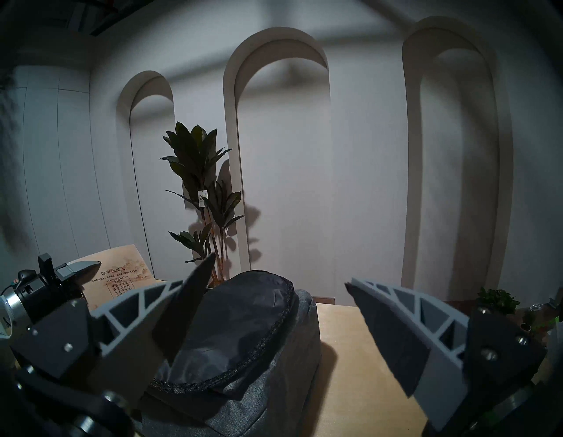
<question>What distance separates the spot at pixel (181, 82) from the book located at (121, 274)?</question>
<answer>181.7 cm</answer>
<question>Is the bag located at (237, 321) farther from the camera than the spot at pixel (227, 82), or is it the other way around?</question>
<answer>The spot at pixel (227, 82)</answer>
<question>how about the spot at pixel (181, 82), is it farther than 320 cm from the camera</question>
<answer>No</answer>
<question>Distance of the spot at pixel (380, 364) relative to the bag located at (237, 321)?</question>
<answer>31.4 cm</answer>
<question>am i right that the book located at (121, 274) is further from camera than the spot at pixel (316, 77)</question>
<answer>No</answer>
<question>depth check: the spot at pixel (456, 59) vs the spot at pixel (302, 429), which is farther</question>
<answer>The spot at pixel (456, 59)</answer>
